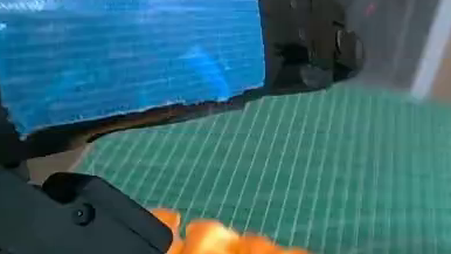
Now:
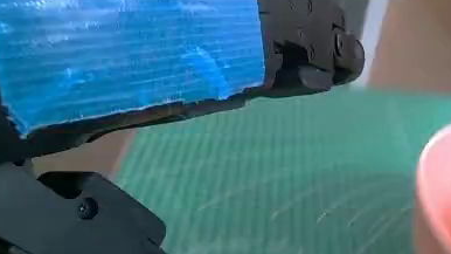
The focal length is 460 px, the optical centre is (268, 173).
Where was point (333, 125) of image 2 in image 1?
[361, 153]
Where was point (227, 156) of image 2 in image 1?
[200, 193]
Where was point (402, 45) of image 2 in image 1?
out of view
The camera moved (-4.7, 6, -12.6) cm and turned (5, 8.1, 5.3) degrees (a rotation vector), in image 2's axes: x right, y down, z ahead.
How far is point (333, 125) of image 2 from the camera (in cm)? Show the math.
In image 1: (361, 153)
Lens distortion: small
With the camera's turn undone = (361, 153) rotated by (-5, -8.1, -5.3) degrees = (294, 188)
Parallax in y = 188 − 125 = 63 px
Pixels from centre = 188 − 173 = 15 px
Depth = (focal length × move down − pixels from centre × move ahead) ÷ parallax = (460 × 6 − 15 × (-12.6)) ÷ 63 = (2760 − (-189)) ÷ 63 = 2949 ÷ 63 = 46.8 cm
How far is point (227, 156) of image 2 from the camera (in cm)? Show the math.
In image 1: (200, 193)
Lens distortion: small
With the camera's turn undone = (200, 193) rotated by (-5, -8.1, -5.3) degrees = (135, 244)
Parallax in x = 135 − 227 = -92 px
Pixels from centre = 135 − 268 = -133 px
Depth = (focal length × move right − pixels from centre × move ahead) ÷ parallax = (460 × (-4.7) − (-133) × (-12.6)) ÷ (-92) = (-2162 − 1675.8) ÷ (-92) = -3837.8 ÷ (-92) = 41.7 cm
